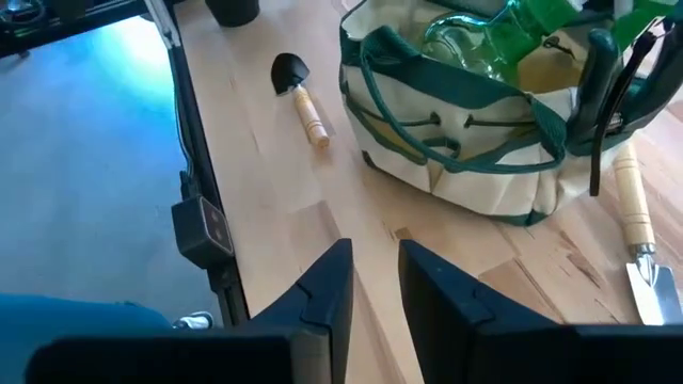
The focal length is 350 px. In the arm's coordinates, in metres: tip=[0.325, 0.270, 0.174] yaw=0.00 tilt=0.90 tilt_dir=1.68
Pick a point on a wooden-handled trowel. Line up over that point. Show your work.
Wooden-handled trowel: pixel (290, 70)
Where the gripper would land: (397, 336)
Offset right in the image ≈ -0.104 m
Offset up in the image ≈ 0.294 m
Image right, in the arm's axes = (cos(yaw), sin(yaw)) = (cos(0.00), sin(0.00)) = (1.000, 0.000)
Image up, in the arm's axes = (-sin(yaw), cos(yaw)) = (0.000, 1.000)
Move = offset right * image right + offset up * image up = -0.104 * (1.000, 0.000) + 0.294 * (0.000, 1.000) = (-0.104, 0.294) m
New position = tip + move = (0.325, 0.270) + (-0.104, 0.294) = (0.221, 0.564) m
Distance to move = sqrt((-0.104)^2 + 0.294^2) = 0.312 m
Lined up to begin with (within 0.02 m)? 0.312 >= 0.02, so no
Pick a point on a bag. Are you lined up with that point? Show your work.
Bag: pixel (461, 133)
Where the gripper would land: (397, 336)
Offset right in the image ≈ 0.050 m
Offset up in the image ≈ 0.101 m
Image right, in the arm's axes = (cos(yaw), sin(yaw)) = (cos(0.00), sin(0.00)) = (1.000, 0.000)
Image up, in the arm's axes = (-sin(yaw), cos(yaw)) = (0.000, 1.000)
Move = offset right * image right + offset up * image up = 0.050 * (1.000, 0.000) + 0.101 * (0.000, 1.000) = (0.050, 0.101) m
New position = tip + move = (0.325, 0.270) + (0.050, 0.101) = (0.375, 0.371) m
Distance to move = sqrt(0.050^2 + 0.101^2) = 0.113 m
Lined up (within 0.02 m)? 0.113 >= 0.02, so no
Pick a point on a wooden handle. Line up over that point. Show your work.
Wooden handle: pixel (318, 138)
Where the gripper would land: (397, 336)
Offset right in the image ≈ -0.063 m
Offset up in the image ≈ 0.180 m
Image right, in the arm's axes = (cos(yaw), sin(yaw)) = (cos(0.00), sin(0.00)) = (1.000, 0.000)
Image up, in the arm's axes = (-sin(yaw), cos(yaw)) = (0.000, 1.000)
Move = offset right * image right + offset up * image up = -0.063 * (1.000, 0.000) + 0.180 * (0.000, 1.000) = (-0.063, 0.180) m
New position = tip + move = (0.325, 0.270) + (-0.063, 0.180) = (0.262, 0.450) m
Distance to move = sqrt((-0.063)^2 + 0.180^2) = 0.191 m
Lined up to begin with (within 0.02 m)? 0.191 >= 0.02, so no
